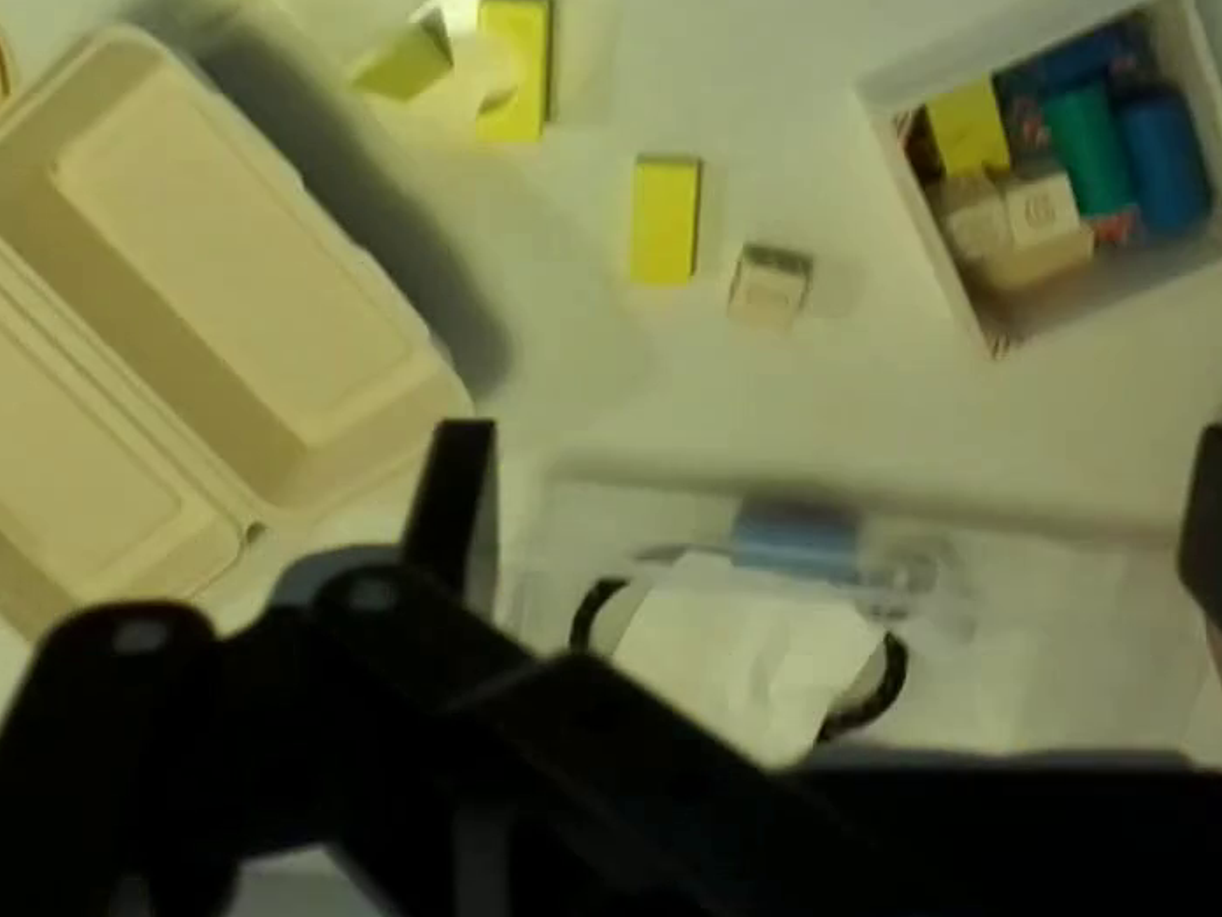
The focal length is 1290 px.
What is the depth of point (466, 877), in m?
0.10
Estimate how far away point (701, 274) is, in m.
0.63
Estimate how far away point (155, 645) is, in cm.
10.5
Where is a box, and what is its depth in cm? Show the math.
Pixel: (1005, 317)
Edge pixels: (1010, 14), (1124, 300)
Span in the image = √((1124 - 1010)² + (300 - 14)²) = 308 px
Real span ≈ 14.0 cm
Depth = focal length · real span / span in the image = 1290 · 14.0 / 308 = 58.6 cm
